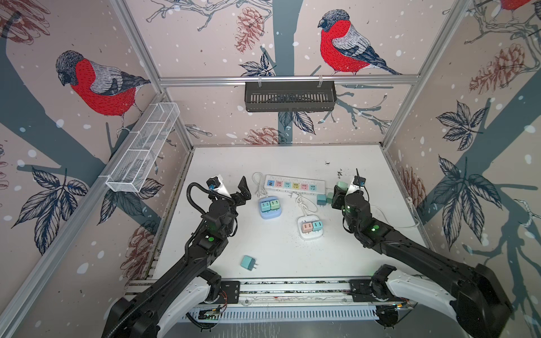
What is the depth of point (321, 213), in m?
0.954
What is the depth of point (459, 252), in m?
0.762
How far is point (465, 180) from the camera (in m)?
0.714
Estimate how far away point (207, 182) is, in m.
0.647
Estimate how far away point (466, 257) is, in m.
0.738
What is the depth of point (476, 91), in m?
0.658
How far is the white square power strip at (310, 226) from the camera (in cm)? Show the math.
Real size ≈ 10.6 cm
Opposite edges: (310, 214), (310, 239)
Size in the image = 239 − 214 = 25 px
Focal length ≈ 200 px
Distance from the camera = focal length × real size ÷ size in the image = 200 × 10.6 ÷ 25 = 84.8 cm
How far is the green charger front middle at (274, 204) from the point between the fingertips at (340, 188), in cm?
29.1
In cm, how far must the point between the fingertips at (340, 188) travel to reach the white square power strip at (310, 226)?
19.8
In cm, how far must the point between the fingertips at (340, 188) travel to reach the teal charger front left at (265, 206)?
32.4
